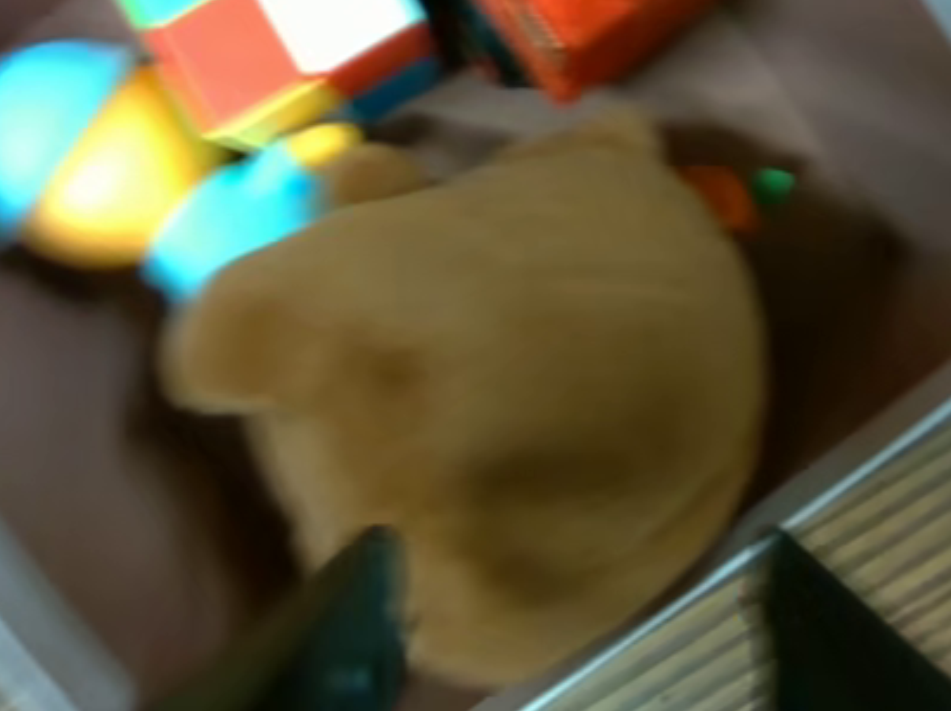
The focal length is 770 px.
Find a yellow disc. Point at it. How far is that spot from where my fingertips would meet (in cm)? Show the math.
Where the fingertips would meet: pixel (574, 563), depth ~ 9.5 cm
Yellow disc: pixel (136, 167), depth ~ 16.2 cm
Forward = object depth - fingertip depth = 16.2 - 9.5 = 6.7 cm
Right of the fingertips ~ -9.4 cm
Down from the fingertips ~ -6.0 cm
Straight-line distance = sqrt(forward**2 + right**2 + down**2) = sqrt(6.7**2 + (-9.4)**2 + (-6.0)**2) = 13.0 cm
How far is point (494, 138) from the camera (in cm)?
21.1
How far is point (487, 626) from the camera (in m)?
0.129
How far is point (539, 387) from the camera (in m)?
0.129
